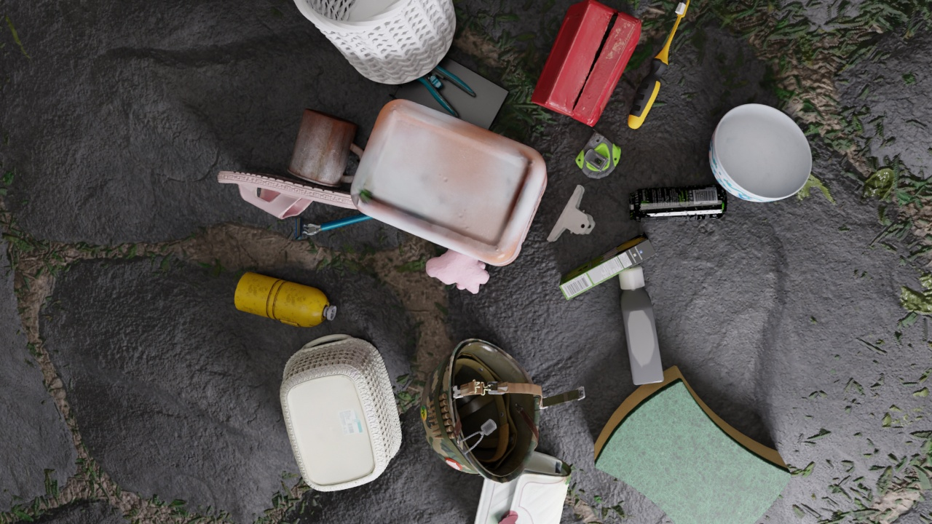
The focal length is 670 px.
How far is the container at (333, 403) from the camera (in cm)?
112.5
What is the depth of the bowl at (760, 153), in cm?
95.4
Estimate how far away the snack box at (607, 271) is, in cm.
102.6
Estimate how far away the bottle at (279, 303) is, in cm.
114.5
